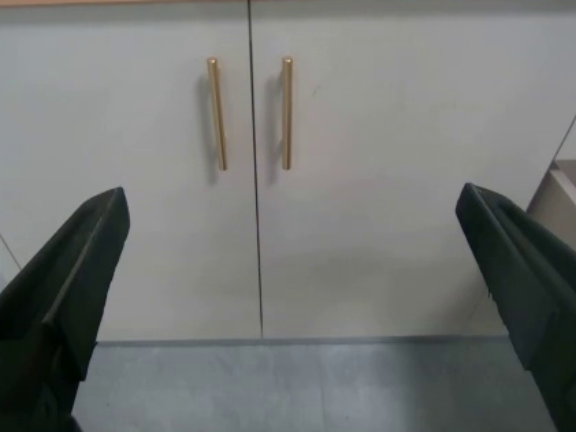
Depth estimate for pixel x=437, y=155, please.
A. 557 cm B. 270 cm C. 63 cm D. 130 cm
C
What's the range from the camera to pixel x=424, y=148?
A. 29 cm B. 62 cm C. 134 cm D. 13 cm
B
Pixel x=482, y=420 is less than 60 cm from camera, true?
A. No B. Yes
A
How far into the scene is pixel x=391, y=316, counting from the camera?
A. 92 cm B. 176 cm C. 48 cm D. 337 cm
A
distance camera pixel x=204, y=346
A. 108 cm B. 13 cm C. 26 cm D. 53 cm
A
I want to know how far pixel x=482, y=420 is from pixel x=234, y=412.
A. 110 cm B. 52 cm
B
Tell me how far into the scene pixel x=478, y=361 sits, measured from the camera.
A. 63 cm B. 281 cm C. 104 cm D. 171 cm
C
